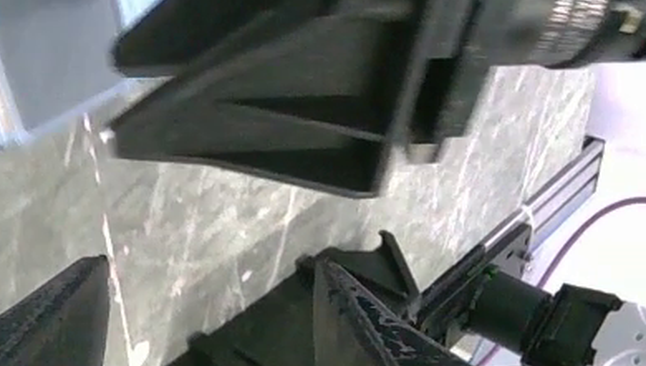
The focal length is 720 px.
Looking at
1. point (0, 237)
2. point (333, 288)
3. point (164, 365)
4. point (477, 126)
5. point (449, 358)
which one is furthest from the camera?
point (477, 126)

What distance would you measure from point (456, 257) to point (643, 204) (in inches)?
13.02

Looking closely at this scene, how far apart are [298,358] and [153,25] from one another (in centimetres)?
21.6

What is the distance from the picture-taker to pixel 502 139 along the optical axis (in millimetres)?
635

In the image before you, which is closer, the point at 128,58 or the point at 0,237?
the point at 128,58

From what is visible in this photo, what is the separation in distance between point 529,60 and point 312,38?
0.067 m

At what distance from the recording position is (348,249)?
1.617ft

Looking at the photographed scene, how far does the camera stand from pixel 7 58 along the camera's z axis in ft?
0.780

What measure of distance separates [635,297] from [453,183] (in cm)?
45.0

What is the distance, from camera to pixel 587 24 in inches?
8.03

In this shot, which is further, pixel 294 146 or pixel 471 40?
pixel 294 146

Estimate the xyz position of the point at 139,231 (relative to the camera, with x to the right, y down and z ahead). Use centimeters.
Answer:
(-8.7, 2.3, 33.3)

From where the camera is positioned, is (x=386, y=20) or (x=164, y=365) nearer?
(x=386, y=20)

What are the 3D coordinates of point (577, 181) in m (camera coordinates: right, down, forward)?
(0.280, -0.002, 0.834)

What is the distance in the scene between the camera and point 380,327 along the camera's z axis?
10.6 cm

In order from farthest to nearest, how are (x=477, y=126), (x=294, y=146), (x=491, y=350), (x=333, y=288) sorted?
(x=491, y=350), (x=477, y=126), (x=294, y=146), (x=333, y=288)

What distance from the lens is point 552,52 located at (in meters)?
0.211

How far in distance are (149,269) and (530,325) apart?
399 mm

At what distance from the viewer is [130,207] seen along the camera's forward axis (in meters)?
0.323

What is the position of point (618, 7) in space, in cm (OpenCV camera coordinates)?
(7.9, -4.7, 20.3)

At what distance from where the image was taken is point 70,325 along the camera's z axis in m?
0.106

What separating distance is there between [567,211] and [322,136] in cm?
68.4

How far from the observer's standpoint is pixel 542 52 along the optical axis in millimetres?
210
